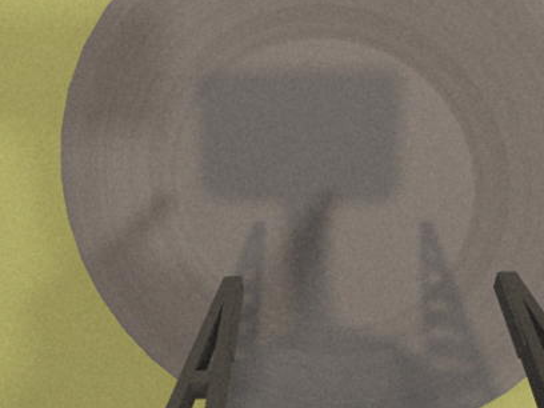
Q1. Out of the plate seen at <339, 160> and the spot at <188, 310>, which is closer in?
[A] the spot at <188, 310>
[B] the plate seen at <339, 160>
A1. B

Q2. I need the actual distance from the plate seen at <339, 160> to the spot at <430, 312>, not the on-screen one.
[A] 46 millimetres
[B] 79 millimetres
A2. B

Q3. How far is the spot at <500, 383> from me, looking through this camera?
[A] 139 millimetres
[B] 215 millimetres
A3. B

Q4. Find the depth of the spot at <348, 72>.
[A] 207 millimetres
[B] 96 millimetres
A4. A

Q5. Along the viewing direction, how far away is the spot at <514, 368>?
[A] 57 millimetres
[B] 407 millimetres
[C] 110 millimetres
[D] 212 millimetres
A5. D

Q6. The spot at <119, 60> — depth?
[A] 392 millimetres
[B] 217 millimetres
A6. B

